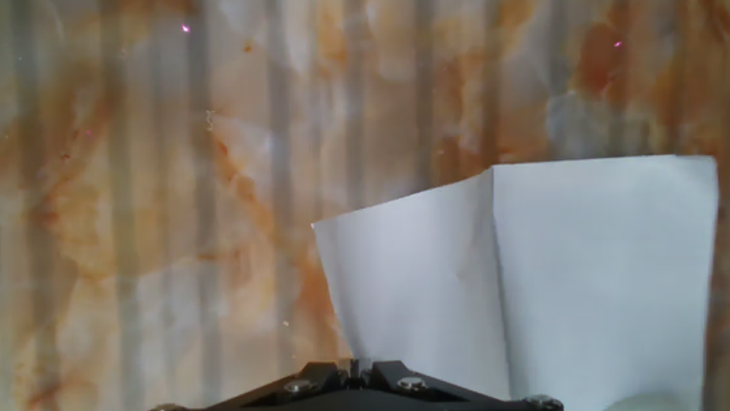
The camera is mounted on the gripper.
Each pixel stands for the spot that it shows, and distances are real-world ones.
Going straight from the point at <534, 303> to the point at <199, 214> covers 8in.
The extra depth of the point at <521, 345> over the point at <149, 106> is 2in.
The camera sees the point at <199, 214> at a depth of 12in.
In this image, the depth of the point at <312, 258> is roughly 13in.
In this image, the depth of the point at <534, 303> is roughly 14in.
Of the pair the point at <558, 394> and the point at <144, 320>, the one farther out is the point at <558, 394>.
